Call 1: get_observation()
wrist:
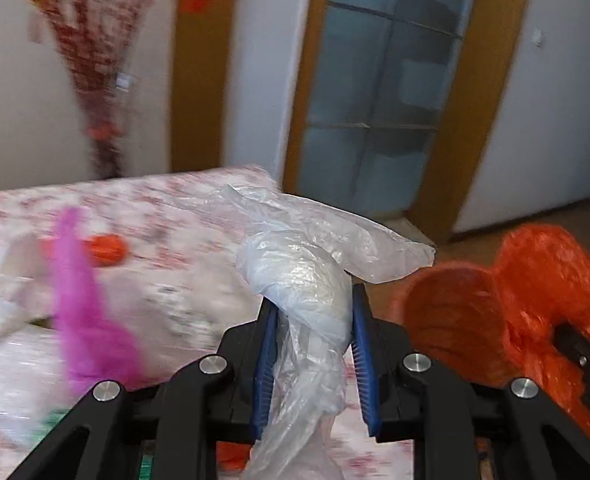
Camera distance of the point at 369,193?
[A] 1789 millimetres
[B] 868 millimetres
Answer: A
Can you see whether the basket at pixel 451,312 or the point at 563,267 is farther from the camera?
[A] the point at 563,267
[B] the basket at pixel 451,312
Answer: B
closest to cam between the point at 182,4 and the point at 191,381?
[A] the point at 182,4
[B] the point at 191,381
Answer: B
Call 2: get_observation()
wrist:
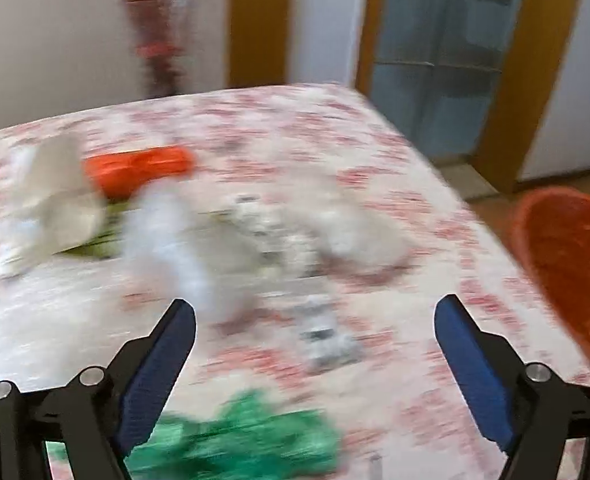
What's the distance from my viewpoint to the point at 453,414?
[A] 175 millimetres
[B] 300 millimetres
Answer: A
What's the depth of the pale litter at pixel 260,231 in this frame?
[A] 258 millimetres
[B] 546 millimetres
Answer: A
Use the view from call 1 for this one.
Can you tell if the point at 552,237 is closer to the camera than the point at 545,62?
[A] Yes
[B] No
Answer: A
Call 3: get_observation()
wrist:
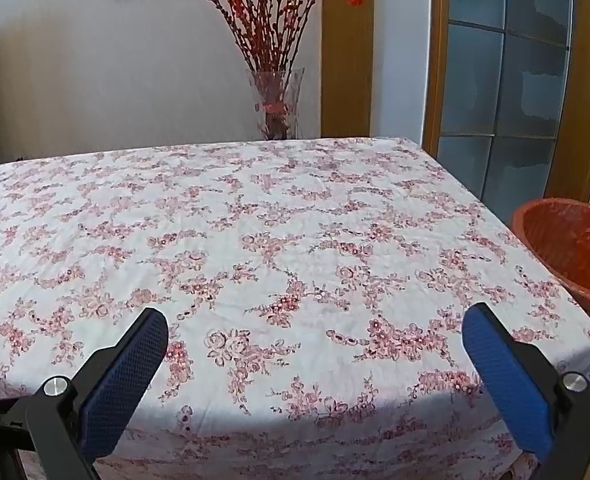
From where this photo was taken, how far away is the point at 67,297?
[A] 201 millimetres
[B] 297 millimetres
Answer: B
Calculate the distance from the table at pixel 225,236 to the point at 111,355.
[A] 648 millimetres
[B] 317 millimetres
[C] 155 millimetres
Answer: B
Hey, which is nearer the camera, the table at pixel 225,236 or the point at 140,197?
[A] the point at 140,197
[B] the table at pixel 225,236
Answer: B
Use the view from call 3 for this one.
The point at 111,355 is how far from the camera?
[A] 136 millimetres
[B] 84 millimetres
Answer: B
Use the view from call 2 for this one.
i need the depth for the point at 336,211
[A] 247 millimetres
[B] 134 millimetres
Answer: A
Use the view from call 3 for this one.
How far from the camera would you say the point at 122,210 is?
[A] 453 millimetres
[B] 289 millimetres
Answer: A
